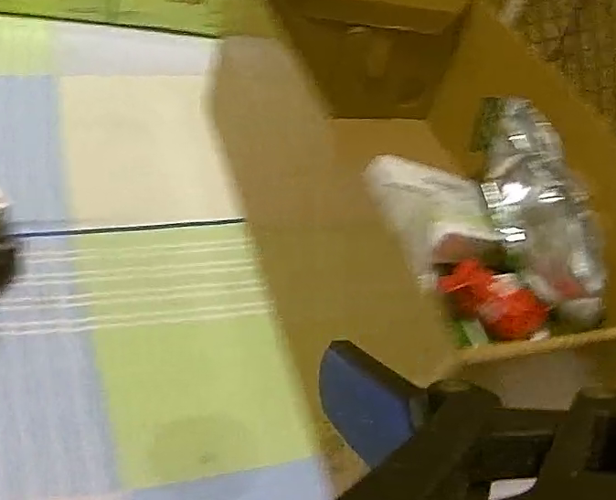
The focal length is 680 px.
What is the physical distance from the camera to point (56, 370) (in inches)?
12.58

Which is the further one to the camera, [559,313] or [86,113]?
[86,113]

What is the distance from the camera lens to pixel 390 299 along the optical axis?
0.886 feet

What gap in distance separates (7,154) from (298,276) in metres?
0.214

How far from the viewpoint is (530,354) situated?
0.246m

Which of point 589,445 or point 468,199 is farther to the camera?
point 468,199

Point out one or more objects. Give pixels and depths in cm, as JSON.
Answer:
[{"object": "red packet", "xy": [493, 302], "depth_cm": 37.7}, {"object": "silver foil bag", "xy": [538, 196], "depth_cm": 42.6}, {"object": "open cardboard box", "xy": [260, 169], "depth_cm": 40.3}]

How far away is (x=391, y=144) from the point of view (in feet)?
1.811

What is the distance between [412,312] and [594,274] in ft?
0.595

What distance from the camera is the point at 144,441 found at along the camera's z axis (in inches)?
12.22

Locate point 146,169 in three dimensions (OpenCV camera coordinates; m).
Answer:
(-0.107, -0.054, 0.445)

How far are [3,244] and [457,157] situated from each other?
36.4 cm

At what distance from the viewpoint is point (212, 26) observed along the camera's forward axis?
58.1 centimetres

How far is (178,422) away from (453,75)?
370mm

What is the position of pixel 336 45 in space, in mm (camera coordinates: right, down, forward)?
(25, -152, 499)

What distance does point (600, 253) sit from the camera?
0.385 meters

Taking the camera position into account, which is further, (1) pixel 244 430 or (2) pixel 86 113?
(2) pixel 86 113

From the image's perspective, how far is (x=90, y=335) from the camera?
0.341 metres
